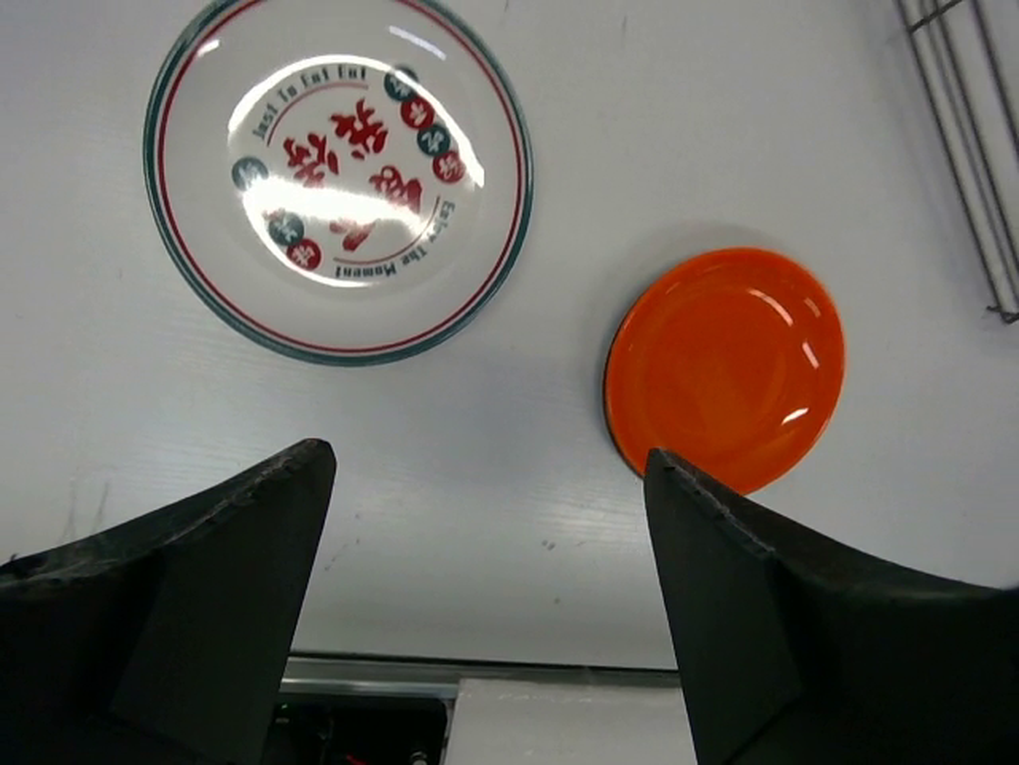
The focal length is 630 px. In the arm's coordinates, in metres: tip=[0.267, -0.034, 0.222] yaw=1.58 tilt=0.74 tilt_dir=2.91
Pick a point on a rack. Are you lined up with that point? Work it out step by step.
Rack: at (957, 35)
Going straight down, the gripper lands at: (422, 358)
Offset right in the picture ≈ 0.311 m
Offset up in the picture ≈ 0.187 m
Picture right, in the arm's axes = (cos(yaw), sin(yaw)) = (cos(1.58), sin(1.58)) = (-0.009, 1.000)
Picture up, in the arm's axes = (-sin(yaw), cos(yaw)) = (-1.000, -0.009)
Move = offset right · picture right + offset up · picture up = 0.311 · (-0.009, 1.000) + 0.187 · (-1.000, -0.009) = (-0.190, 0.309) m
Target = tip + move = (0.267, -0.034) + (-0.190, 0.309) = (0.077, 0.275) m
Distance to move = √((-0.190)² + 0.309²) = 0.363 m
Lined up (within 0.02 m)? 0.363 ≥ 0.02, so no
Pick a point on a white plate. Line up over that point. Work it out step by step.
White plate: at (338, 147)
Going straight down, the gripper lands at: (422, 358)
Offset right in the picture ≈ -0.041 m
Offset up in the picture ≈ 0.106 m
Picture right, in the arm's axes = (cos(yaw), sin(yaw)) = (cos(1.58), sin(1.58)) = (-0.009, 1.000)
Picture up, in the arm's axes = (-sin(yaw), cos(yaw)) = (-1.000, -0.009)
Move = offset right · picture right + offset up · picture up = -0.041 · (-0.009, 1.000) + 0.106 · (-1.000, -0.009) = (-0.106, -0.042) m
Target = tip + move = (0.267, -0.034) + (-0.106, -0.042) = (0.161, -0.076) m
Distance to move = √((-0.106)² + (-0.042)²) = 0.114 m
Already lined up (within 0.02 m)? 0.114 ≥ 0.02, so no
